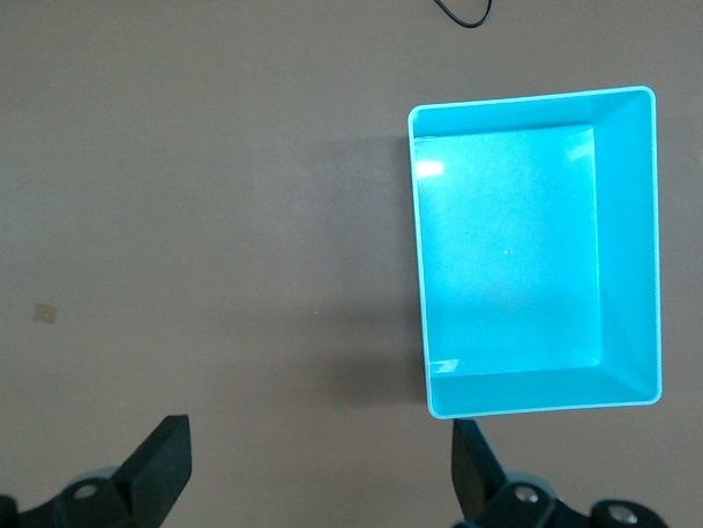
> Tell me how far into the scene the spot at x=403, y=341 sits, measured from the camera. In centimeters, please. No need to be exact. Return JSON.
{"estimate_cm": 56}
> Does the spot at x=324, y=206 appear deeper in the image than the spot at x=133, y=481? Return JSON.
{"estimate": true}
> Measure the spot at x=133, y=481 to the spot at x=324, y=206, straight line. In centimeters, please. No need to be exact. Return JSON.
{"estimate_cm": 45}
